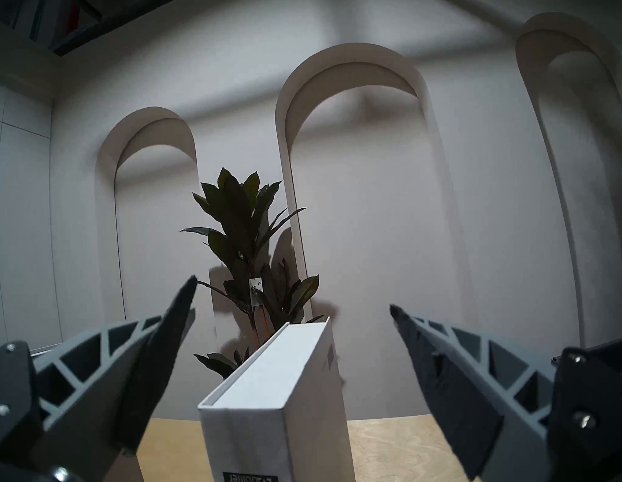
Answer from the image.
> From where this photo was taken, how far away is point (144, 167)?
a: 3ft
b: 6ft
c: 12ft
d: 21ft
b
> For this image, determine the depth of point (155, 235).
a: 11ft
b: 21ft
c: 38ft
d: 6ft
d
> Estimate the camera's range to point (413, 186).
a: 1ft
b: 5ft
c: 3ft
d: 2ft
b
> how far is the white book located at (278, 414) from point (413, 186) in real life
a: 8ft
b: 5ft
b
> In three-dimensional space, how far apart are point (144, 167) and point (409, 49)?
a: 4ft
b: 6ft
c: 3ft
b
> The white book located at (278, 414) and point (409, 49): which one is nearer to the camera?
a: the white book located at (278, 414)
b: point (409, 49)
a
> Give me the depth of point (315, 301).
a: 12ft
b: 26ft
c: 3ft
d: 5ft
d
